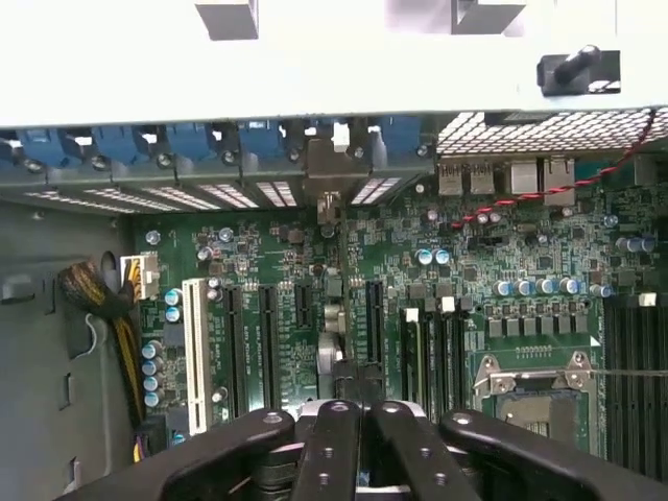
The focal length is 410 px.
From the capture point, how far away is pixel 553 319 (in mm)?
241

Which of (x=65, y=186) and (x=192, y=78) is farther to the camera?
(x=65, y=186)

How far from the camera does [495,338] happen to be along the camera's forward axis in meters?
0.243

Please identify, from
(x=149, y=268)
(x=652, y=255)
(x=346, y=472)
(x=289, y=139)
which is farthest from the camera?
(x=652, y=255)

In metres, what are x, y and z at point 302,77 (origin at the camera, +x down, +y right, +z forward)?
(-0.039, -0.007, 0.089)

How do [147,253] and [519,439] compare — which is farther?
[147,253]

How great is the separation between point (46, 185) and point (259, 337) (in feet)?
0.452

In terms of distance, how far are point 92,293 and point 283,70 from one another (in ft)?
0.432

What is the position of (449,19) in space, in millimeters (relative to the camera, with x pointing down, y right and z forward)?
(-149, 73, 256)

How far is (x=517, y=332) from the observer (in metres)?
0.237

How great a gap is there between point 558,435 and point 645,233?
13.4 centimetres

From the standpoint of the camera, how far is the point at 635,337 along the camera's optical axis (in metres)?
0.244

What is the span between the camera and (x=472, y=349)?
9.56 inches

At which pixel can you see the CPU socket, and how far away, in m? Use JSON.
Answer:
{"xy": [531, 391], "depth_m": 0.243}

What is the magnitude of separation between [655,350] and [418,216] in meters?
0.166

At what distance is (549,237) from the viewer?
0.244 metres

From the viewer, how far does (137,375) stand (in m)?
0.228

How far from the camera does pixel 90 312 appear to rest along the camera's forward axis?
172mm
